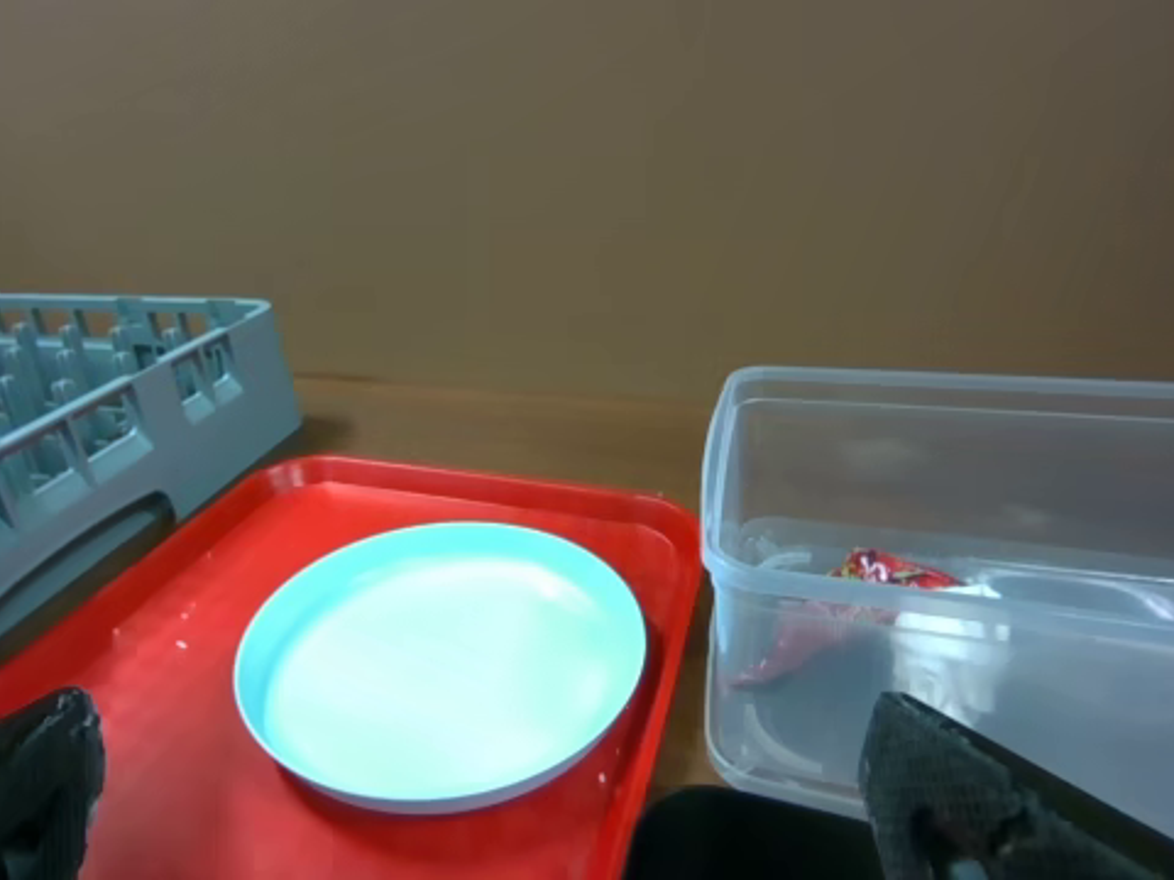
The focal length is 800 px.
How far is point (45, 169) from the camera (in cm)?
74.7
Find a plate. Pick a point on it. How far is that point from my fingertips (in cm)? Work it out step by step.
Where the fingertips would meet: at (480, 728), depth ≈ 9.5 cm
Plate: at (443, 651), depth ≈ 37.7 cm
Forward = object depth − fingertip depth = 37.7 − 9.5 = 28.2 cm
Right of the fingertips ≈ -1.8 cm
Down from the fingertips ≈ 6.7 cm
Distance = √(forward² + right² + down²) = √(28.2² + (-1.8)² + 6.7²) = 29.0 cm
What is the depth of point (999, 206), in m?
0.49
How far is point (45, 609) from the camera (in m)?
0.43
